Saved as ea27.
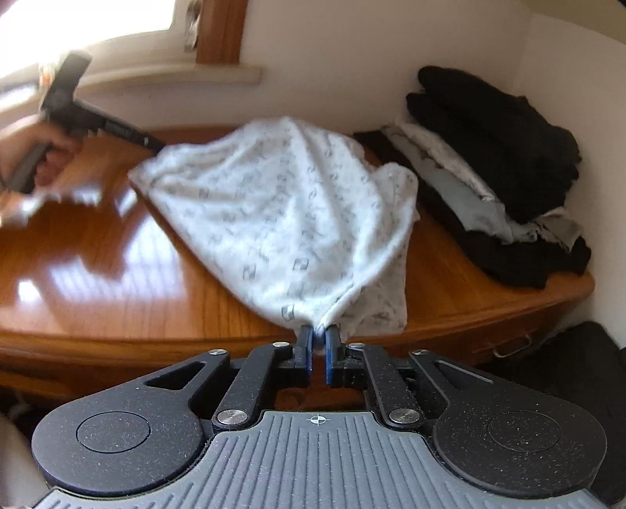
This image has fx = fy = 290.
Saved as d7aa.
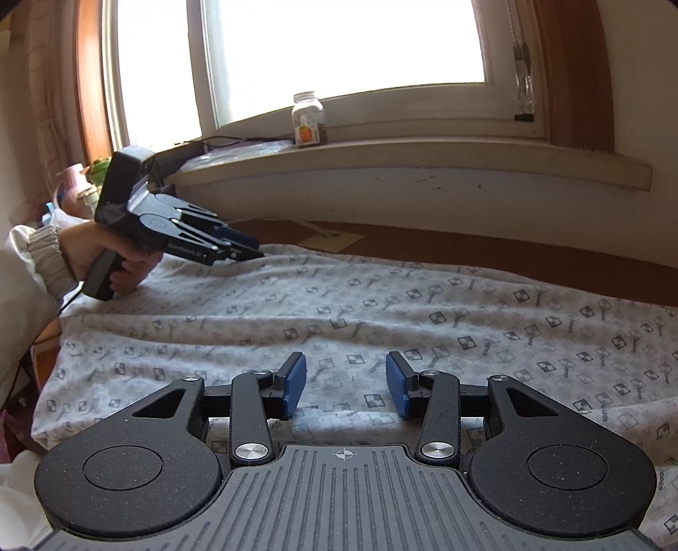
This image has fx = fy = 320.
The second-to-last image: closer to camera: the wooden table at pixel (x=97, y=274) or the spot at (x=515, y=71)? The wooden table at pixel (x=97, y=274)
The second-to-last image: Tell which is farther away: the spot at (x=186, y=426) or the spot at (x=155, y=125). The spot at (x=155, y=125)
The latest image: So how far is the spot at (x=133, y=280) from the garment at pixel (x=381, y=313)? ~276 millimetres
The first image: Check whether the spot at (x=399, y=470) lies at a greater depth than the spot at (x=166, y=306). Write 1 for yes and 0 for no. 0
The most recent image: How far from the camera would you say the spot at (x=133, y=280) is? ~298 millimetres
